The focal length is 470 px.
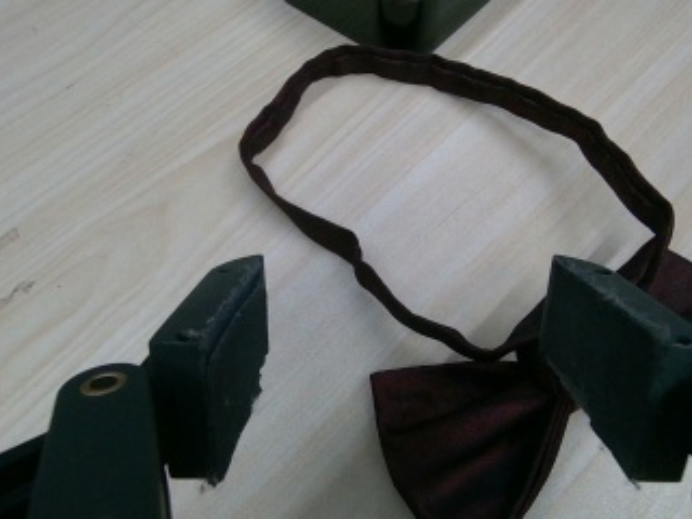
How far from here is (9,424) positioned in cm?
15.8

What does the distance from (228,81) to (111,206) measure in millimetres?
77

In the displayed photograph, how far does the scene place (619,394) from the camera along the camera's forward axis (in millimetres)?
74

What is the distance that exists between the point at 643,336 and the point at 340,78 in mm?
175

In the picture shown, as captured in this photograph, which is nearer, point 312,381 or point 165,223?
point 312,381

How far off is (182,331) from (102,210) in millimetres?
142

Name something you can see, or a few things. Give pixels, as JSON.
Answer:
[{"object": "matching fabric neck band", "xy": [409, 318]}]

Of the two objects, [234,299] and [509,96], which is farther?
[509,96]

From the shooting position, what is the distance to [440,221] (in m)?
0.173

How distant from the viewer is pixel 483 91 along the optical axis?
19.1 centimetres

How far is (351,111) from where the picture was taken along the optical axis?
20.1 centimetres

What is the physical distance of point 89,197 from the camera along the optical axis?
0.641 feet

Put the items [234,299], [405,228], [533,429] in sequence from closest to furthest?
[234,299] < [533,429] < [405,228]

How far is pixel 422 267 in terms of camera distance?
6.54 inches

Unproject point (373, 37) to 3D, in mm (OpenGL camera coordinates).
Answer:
(12, 99, -208)

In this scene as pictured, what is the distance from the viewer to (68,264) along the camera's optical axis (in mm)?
183

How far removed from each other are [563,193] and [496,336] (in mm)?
63

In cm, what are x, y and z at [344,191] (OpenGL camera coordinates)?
(0.0, 2.7, -18.3)
